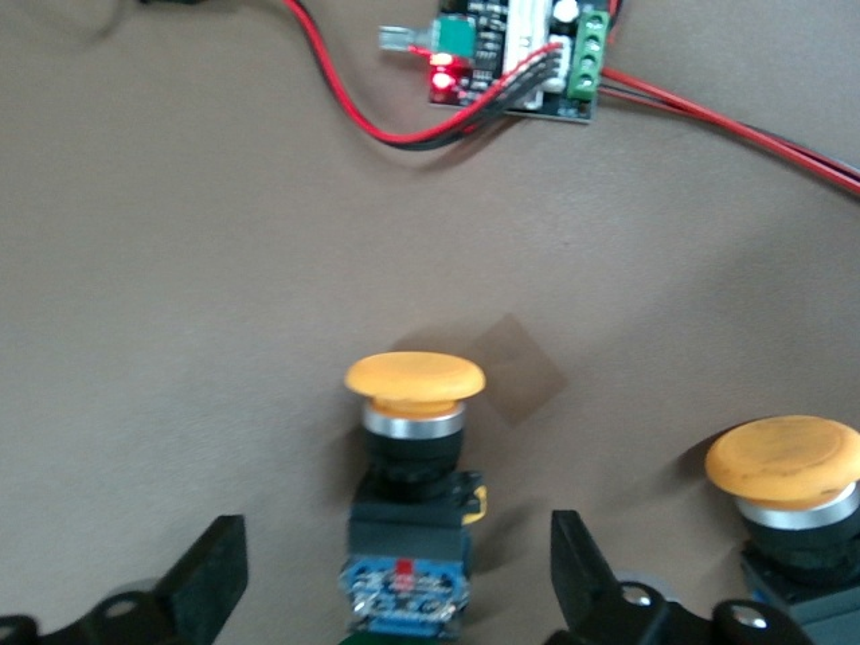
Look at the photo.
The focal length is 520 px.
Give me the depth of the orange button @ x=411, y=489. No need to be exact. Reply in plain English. Estimated at 6 inches.
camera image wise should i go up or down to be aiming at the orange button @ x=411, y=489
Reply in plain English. That's a move up.
